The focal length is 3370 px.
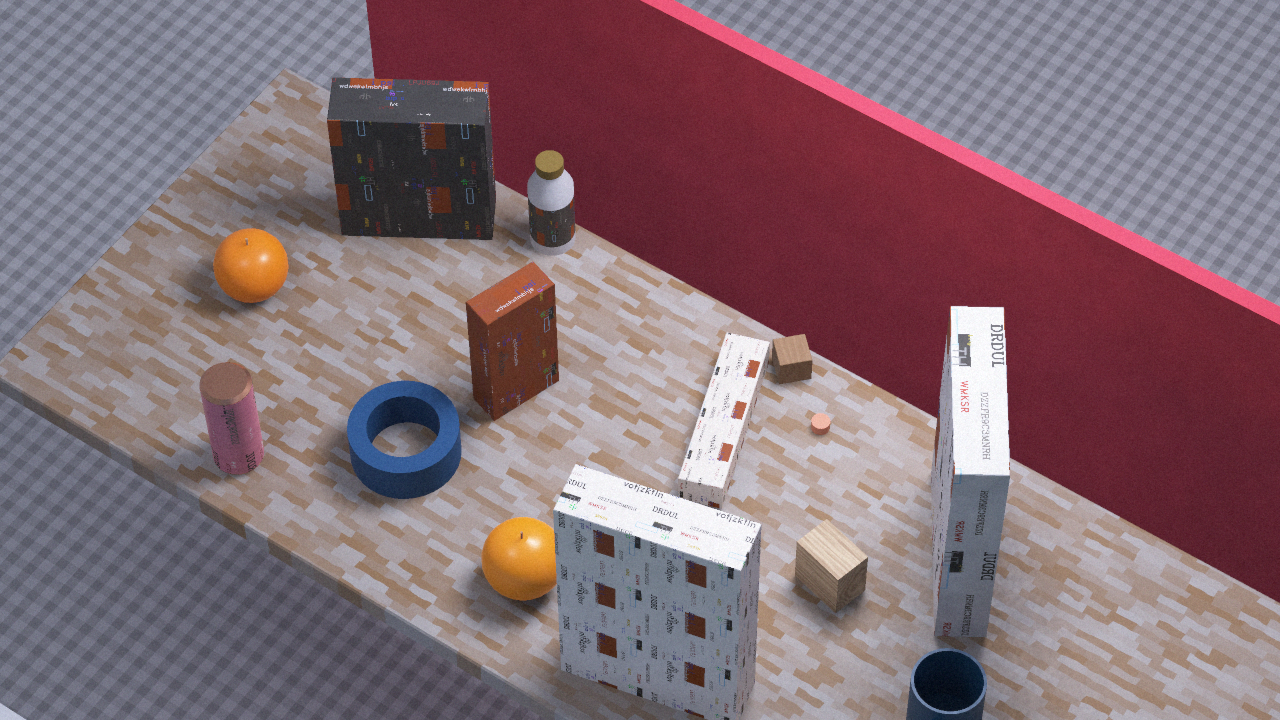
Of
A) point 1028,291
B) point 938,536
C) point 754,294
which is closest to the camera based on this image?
point 938,536

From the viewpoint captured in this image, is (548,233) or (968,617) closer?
(968,617)

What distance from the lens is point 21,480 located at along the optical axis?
431.4cm

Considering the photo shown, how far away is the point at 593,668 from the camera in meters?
3.322

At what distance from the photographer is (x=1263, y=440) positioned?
11.475 ft

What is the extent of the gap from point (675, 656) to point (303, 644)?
3.390ft

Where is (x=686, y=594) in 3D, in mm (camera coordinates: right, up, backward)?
(43, -219, -3142)

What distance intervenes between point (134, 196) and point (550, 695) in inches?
58.77

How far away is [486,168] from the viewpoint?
3565mm

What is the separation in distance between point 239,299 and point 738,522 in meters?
0.742

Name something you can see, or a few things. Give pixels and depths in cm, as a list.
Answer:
- bottle (551, 205): 358.2 cm
- cap (820, 424): 350.7 cm

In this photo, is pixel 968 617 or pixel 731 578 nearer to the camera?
pixel 731 578

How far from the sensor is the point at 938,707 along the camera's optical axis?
3319 millimetres

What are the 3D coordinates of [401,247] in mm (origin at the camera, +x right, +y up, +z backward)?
(-259, 122, -3662)

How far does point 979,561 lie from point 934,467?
7.66 inches

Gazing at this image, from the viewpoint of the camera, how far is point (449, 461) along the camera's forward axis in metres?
3.460

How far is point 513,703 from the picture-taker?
13.512ft

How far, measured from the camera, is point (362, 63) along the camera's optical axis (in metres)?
4.720
